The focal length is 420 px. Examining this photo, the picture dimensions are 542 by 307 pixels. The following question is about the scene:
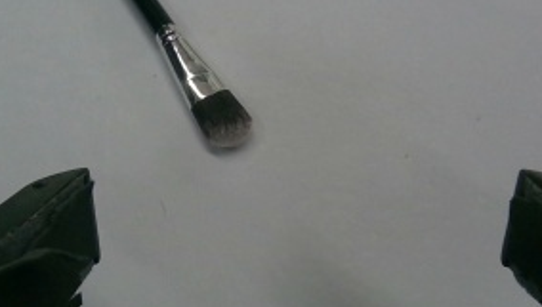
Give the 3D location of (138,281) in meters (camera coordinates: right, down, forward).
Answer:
(-0.048, 0.046, 0.147)

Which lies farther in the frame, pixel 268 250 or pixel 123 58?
pixel 123 58

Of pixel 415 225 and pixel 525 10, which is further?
pixel 525 10

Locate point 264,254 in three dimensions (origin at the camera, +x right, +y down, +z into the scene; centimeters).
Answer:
(-0.3, 3.7, 15.2)

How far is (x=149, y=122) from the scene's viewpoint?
7.10 inches

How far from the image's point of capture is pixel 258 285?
5.76 inches

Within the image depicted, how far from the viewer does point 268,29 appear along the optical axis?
0.206 metres

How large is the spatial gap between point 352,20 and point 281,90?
5.5cm

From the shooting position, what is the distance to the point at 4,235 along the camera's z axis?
6.3 cm

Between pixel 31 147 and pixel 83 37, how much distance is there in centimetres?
6.5

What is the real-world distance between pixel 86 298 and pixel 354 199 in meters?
0.105

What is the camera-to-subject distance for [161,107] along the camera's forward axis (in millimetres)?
184

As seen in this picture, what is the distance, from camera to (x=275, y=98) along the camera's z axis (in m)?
0.185

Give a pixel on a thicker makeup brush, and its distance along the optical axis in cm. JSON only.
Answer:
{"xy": [180, 52], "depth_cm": 19.0}

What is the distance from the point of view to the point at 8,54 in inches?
7.98

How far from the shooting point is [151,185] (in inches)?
6.52

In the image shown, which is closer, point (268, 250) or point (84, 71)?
point (268, 250)
